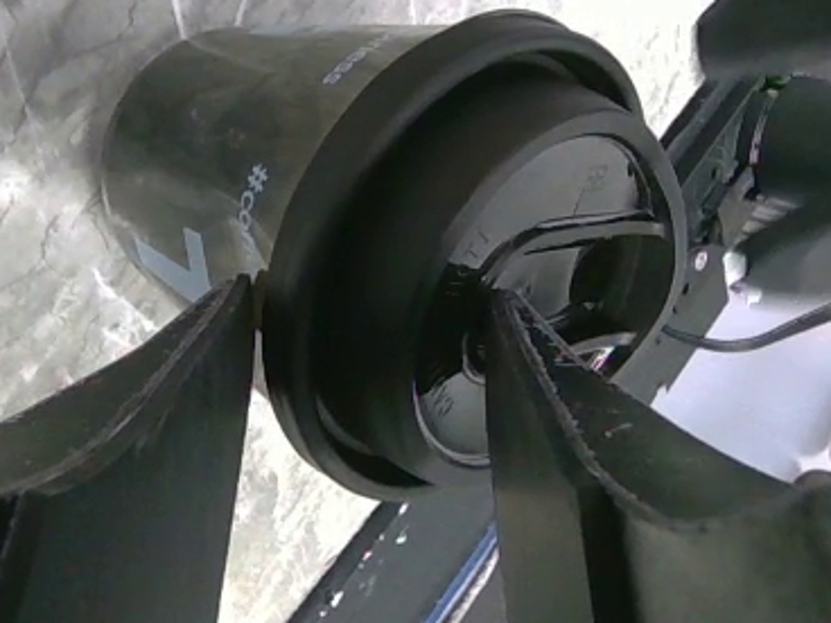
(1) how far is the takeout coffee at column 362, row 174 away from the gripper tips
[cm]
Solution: Around 2.9 centimeters, I'd say.
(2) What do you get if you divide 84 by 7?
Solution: 12
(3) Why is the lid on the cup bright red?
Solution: It isn't red; the lid is black.
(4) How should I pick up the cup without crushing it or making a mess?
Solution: Hold it gently around the sides and keep it upright, in case there is liquid inside.
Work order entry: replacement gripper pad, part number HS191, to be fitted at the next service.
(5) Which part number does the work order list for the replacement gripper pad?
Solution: The work order lists part number HS191.
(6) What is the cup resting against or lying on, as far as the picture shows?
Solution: The cup is on a grey and white marble-patterned surface.
